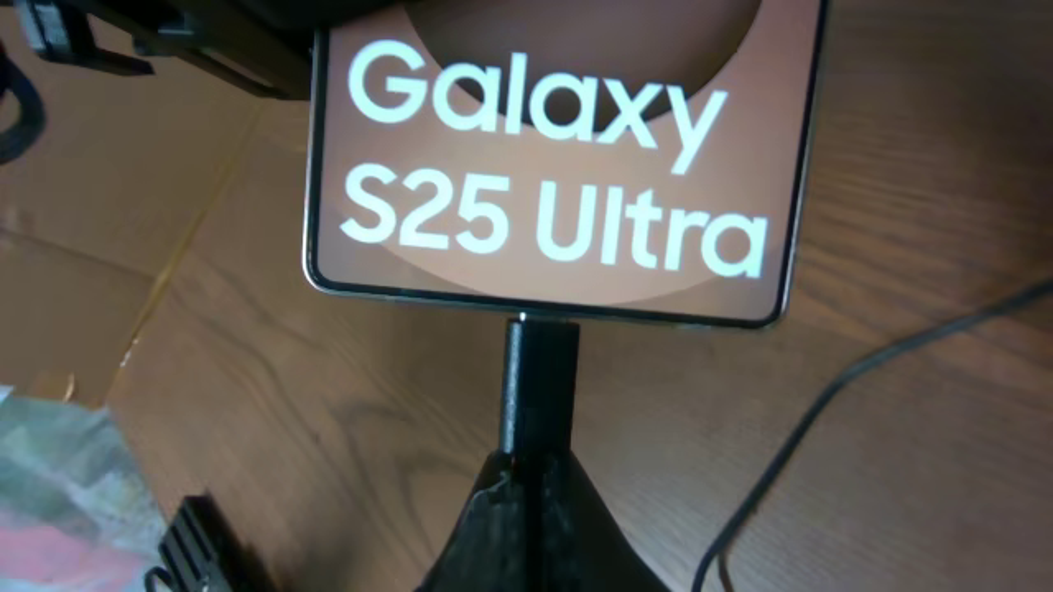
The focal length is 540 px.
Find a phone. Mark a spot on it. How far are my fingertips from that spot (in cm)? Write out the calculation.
Where the fingertips would meet: pixel (520, 489), depth ≈ 9.5 cm
Phone: pixel (556, 165), depth ≈ 8.0 cm
Ahead = object depth - fingertip depth = 8.0 - 9.5 = -1.5 cm
Right of the fingertips ≈ 0.5 cm
Down from the fingertips ≈ -5.4 cm
Straight-line distance = √(ahead² + right² + down²) = √((-1.5)² + 0.5² + (-5.4)²) = 5.6 cm
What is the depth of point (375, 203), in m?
0.081
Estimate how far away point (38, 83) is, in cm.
63.4
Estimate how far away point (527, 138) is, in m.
0.079
